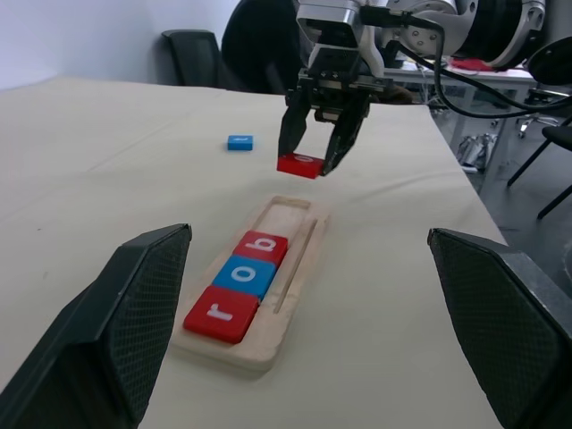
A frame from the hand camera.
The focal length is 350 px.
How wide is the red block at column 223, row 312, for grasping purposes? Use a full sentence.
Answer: The real-world width of the red block at column 223, row 312 is close to 3.3 centimeters.
